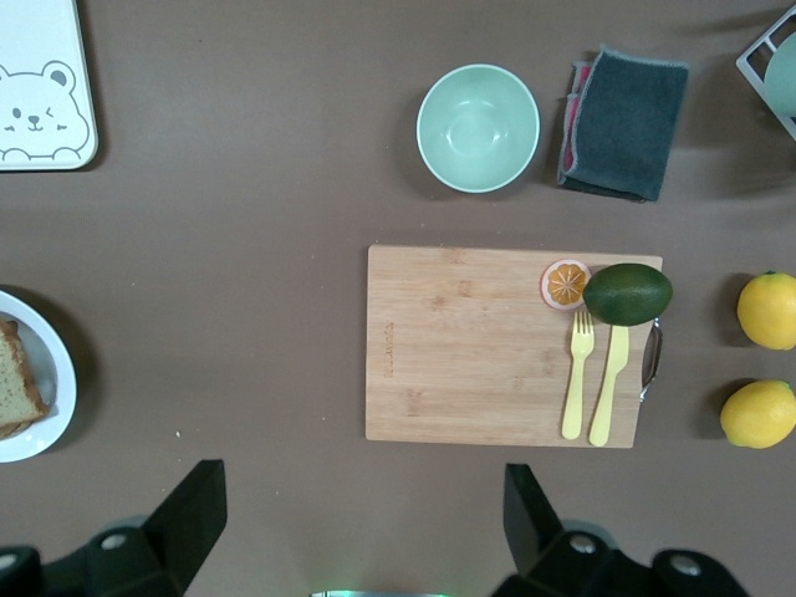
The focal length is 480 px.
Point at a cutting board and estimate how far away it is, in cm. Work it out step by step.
Pixel: (468, 367)
Endpoints: (508, 444), (515, 250)
Size in the image = √((515 - 508)² + (444 - 250)²) = 194 px
True size ≈ 23.7 cm
Depth = focal length × true size / size in the image = 480 × 23.7 / 194 = 58.6 cm
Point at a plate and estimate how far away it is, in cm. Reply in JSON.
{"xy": [51, 363], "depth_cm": 57.8}
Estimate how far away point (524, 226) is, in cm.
54.0
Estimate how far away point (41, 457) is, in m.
0.62
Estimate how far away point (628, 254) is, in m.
0.54
